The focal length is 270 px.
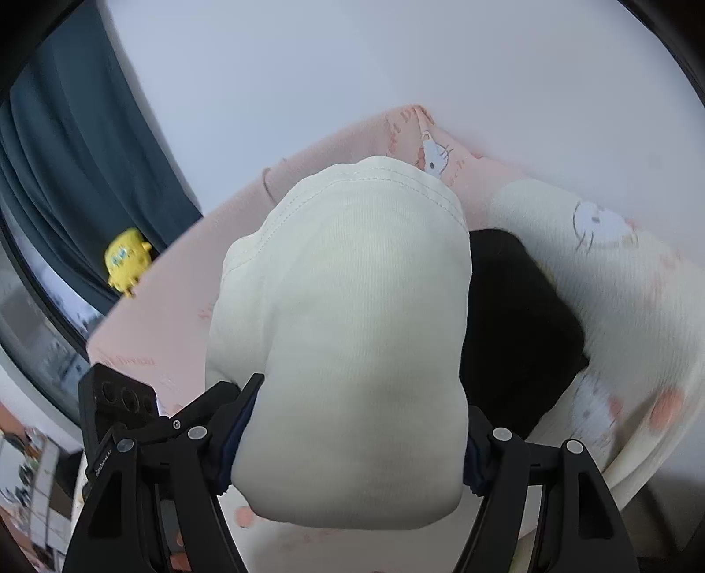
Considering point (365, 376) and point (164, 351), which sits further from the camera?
point (164, 351)

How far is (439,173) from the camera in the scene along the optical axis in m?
0.542

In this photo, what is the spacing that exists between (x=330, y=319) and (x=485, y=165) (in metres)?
0.524

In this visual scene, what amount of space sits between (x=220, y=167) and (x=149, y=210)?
24.9cm

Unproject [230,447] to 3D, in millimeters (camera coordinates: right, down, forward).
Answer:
(-40, 49, 74)

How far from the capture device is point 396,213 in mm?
103

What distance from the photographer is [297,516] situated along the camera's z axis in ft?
0.201

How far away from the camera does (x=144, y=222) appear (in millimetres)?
611

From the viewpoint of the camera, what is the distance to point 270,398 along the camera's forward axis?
0.087 meters

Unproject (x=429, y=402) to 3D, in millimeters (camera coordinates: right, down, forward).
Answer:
(25, 33, 80)

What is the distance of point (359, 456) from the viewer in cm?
7.0

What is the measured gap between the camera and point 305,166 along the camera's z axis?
61.0 cm

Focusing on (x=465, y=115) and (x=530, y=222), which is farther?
(x=465, y=115)

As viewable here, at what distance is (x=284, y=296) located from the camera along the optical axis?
0.345 feet

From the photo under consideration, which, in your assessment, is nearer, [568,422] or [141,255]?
[568,422]

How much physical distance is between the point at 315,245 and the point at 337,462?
7.7 cm

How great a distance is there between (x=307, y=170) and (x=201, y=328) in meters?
0.485
